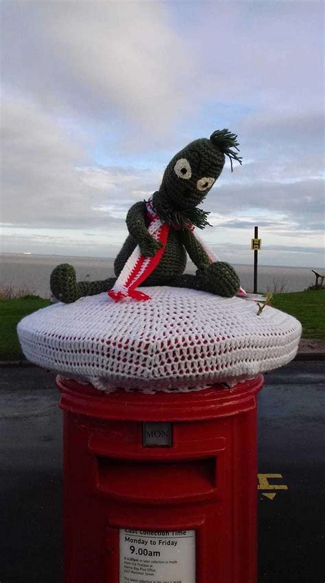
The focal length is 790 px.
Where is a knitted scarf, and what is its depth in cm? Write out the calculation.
Location: (148, 264)
Endpoints: (111, 297), (189, 226)
Size in the image = √((189 - 111)² + (297 - 226)²) = 105 px
Actual size ≈ 22.5 cm
Depth = focal length · actual size / size in the image = 790 · 22.5 / 105 = 169.3 cm
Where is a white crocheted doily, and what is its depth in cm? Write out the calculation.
Location: (160, 340)
Endpoints: (20, 340), (297, 340)
Size in the image = 297 - 20 = 277 px
Actual size ≈ 52.4 cm
Depth = focal length · actual size / size in the image = 790 · 52.4 / 277 = 149.4 cm
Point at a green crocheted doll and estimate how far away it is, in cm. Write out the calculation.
Location: (166, 232)
Endpoints: (70, 302), (238, 144)
Size in the image = √((238 - 70)² + (302 - 144)²) = 231 px
Actual size ≈ 49.6 cm
Depth = focal length · actual size / size in the image = 790 · 49.6 / 231 = 169.6 cm
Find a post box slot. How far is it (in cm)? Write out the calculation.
Location: (156, 479)
Endpoints: (97, 477), (215, 479)
Size in the image = √((215 - 97)² + (479 - 477)²) = 118 px
Actual size ≈ 23.1 cm
Depth = focal length · actual size / size in the image = 790 · 23.1 / 118 = 154.7 cm
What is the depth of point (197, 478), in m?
1.558
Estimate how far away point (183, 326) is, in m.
1.471
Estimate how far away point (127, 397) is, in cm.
151.6
